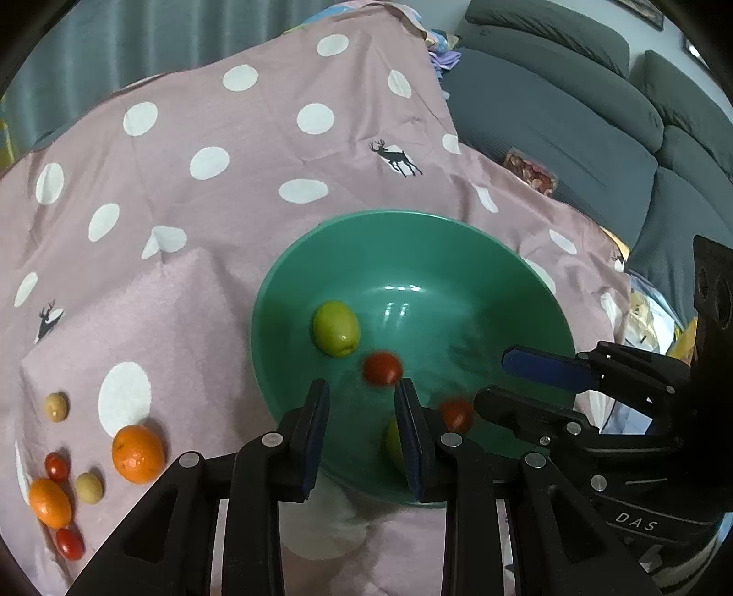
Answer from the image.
Compute the depth difference, the spot at column 542, row 119 minus the spot at column 285, row 473.
~0.381 metres.
Compute the depth difference, the spot at column 497, row 199 minus the spot at column 323, row 188.
~0.110 metres.
Compute the depth difference, the spot at column 553, row 225 minus the spot at column 461, row 391.
~0.260 metres.
does the camera sit more than 0.4 metres from the spot at column 486, row 105
(Y/N)
Y.
What's the spatial distance between the spot at column 497, row 199 and the spot at column 323, row 188?
~0.340 metres.
